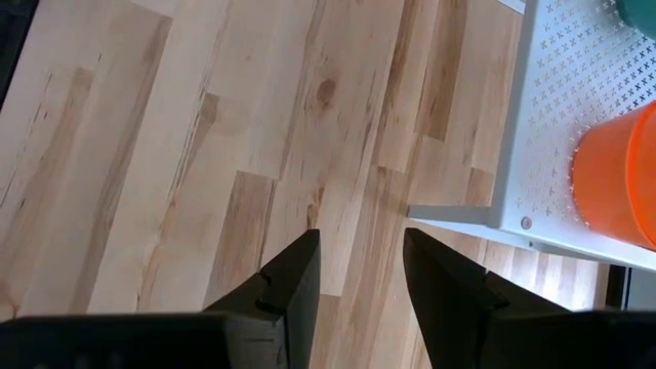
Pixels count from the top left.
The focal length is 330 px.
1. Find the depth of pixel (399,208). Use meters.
~0.372 m.
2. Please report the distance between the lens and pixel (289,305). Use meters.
~0.061 m.
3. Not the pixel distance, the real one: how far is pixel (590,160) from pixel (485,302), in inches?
~10.1 in.
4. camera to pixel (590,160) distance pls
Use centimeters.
~25.1 cm.
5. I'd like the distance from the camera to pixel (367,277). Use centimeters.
~35.6 cm.
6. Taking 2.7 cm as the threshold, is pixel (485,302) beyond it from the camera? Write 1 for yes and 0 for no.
1
